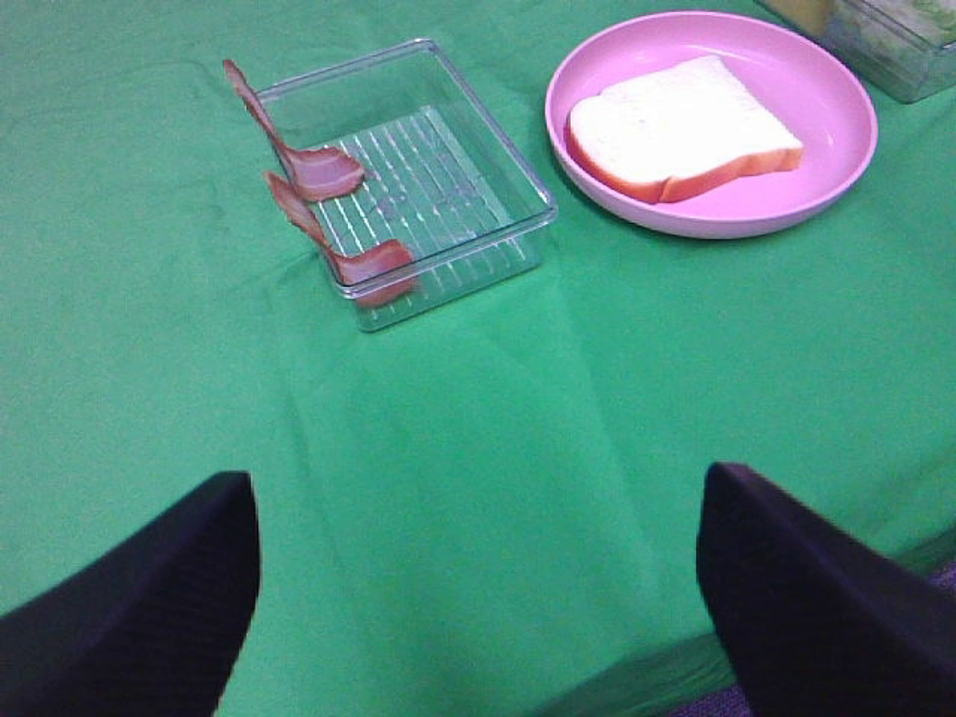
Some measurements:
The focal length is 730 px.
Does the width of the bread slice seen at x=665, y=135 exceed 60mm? Yes
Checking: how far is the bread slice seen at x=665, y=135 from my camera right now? 47.6cm from the camera.
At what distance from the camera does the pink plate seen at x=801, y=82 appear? Approximately 52.2cm.
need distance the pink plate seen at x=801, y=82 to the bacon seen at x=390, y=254 Around 31.6cm.
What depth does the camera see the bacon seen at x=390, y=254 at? About 45.5cm from the camera.
